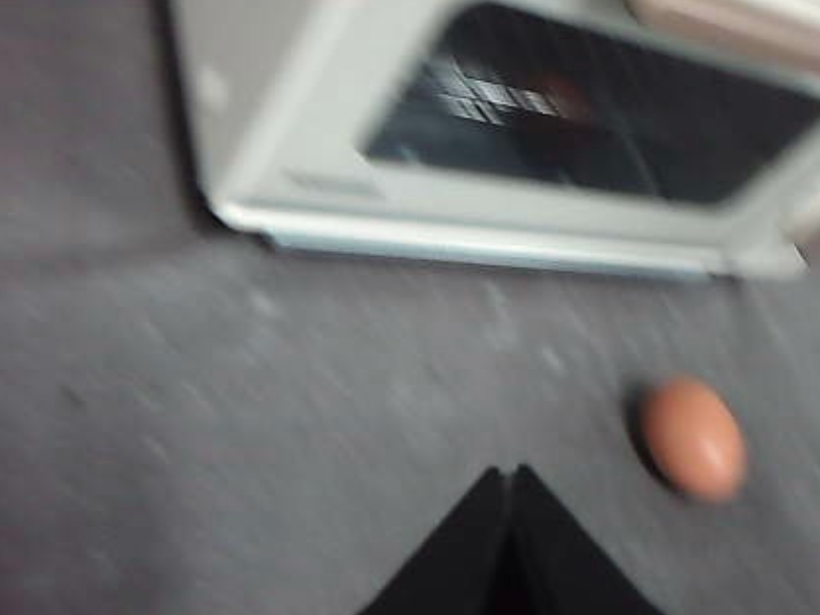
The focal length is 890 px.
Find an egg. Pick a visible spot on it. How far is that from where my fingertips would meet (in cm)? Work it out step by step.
Where the fingertips would meet: at (517, 490), depth ≈ 12.3 cm
Egg: at (691, 439), depth ≈ 42.4 cm
Forward = object depth - fingertip depth = 42.4 - 12.3 = 30.1 cm
Right of the fingertips ≈ 8.5 cm
Down from the fingertips ≈ 4.8 cm
Total distance = √(forward² + right² + down²) = √(30.1² + 8.5² + 4.8²) = 31.6 cm
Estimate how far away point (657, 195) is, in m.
0.447
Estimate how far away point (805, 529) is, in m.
0.472
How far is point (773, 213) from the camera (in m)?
0.497
